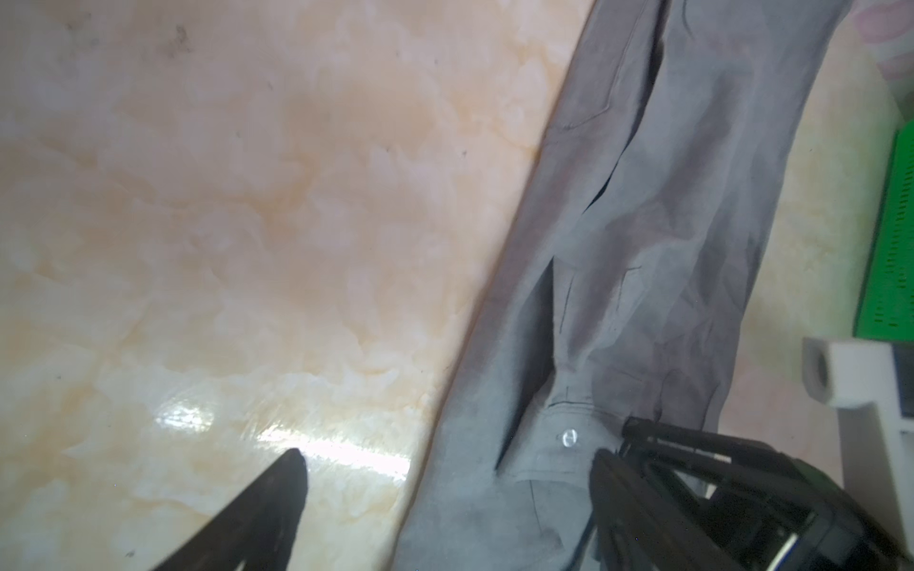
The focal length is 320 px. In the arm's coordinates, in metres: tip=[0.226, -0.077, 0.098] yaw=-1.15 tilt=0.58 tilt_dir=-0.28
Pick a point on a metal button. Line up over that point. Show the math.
Metal button: pixel (569, 437)
Where the gripper would land: (377, 378)
Gap right in the image ≈ 0.132 m
Gap up in the image ≈ -0.053 m
Image right, in the arm's axes = (cos(yaw), sin(yaw)) = (cos(-1.15), sin(-1.15)) = (0.408, -0.913)
Image up, in the arm's axes = (-sin(yaw), cos(yaw)) = (0.913, 0.408)
Move = gap right × image right + gap up × image up = 0.132 × (0.408, -0.913) + (-0.053) × (0.913, 0.408) = (0.005, -0.142) m
New position = tip + move = (0.226, -0.077) + (0.005, -0.142) = (0.231, -0.219) m
Length of the move = √(0.005² + (-0.142)²) = 0.142 m
Lined up to begin with (within 0.02 m)? 0.142 ≥ 0.02, so no
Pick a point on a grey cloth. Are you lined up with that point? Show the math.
Grey cloth: pixel (604, 336)
Where the gripper would land: (377, 378)
Gap right in the image ≈ 0.139 m
Gap up in the image ≈ 0.016 m
Image right, in the arm's axes = (cos(yaw), sin(yaw)) = (cos(-1.15), sin(-1.15)) = (0.408, -0.913)
Image up, in the arm's axes = (-sin(yaw), cos(yaw)) = (0.913, 0.408)
Move = gap right × image right + gap up × image up = 0.139 × (0.408, -0.913) + 0.016 × (0.913, 0.408) = (0.071, -0.120) m
New position = tip + move = (0.226, -0.077) + (0.071, -0.120) = (0.297, -0.197) m
Length of the move = √(0.071² + (-0.120)²) = 0.139 m
Lined up (within 0.02 m)? 0.139 ≥ 0.02, so no
